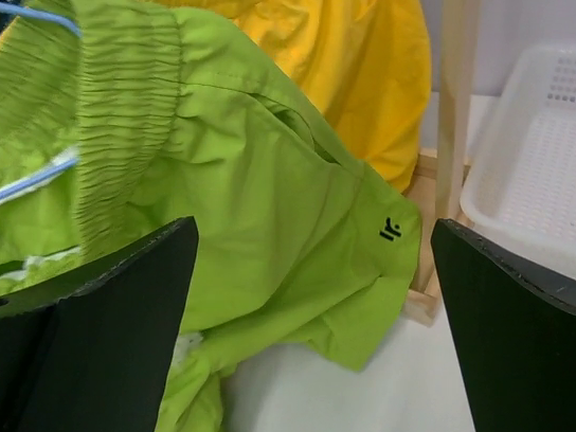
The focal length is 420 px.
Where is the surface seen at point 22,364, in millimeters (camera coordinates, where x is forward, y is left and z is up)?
(67, 43, -24)

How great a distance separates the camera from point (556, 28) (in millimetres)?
550

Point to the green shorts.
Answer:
(245, 200)

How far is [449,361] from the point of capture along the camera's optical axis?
1.562 feet

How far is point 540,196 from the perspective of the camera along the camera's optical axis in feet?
1.878

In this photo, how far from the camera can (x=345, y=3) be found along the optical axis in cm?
41.6

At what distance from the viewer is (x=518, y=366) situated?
0.275ft

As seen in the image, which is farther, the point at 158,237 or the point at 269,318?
the point at 269,318

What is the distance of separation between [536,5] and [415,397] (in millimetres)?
557

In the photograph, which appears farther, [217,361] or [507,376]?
[217,361]

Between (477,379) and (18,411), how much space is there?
102mm

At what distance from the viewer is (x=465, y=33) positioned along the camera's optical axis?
27.8 cm

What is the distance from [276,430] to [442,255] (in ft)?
1.420

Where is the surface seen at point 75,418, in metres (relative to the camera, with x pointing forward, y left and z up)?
(0.082, 0.042, -0.040)

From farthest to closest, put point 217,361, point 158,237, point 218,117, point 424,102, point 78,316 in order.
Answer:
point 424,102 > point 217,361 > point 218,117 > point 158,237 > point 78,316

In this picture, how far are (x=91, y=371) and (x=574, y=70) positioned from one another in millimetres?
736

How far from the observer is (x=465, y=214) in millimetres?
475

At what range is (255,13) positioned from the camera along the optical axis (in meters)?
0.389
